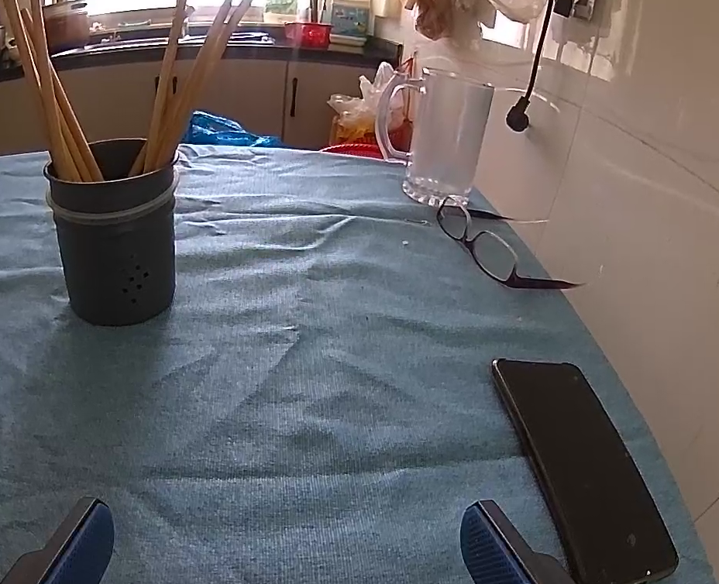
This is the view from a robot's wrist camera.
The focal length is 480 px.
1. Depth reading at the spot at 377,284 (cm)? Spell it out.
Thirty-six centimetres.
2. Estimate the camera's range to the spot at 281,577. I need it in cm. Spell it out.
Sixteen centimetres.
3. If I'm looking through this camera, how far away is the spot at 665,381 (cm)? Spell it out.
Forty-two centimetres.
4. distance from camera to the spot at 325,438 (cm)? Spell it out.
Twenty-three centimetres.
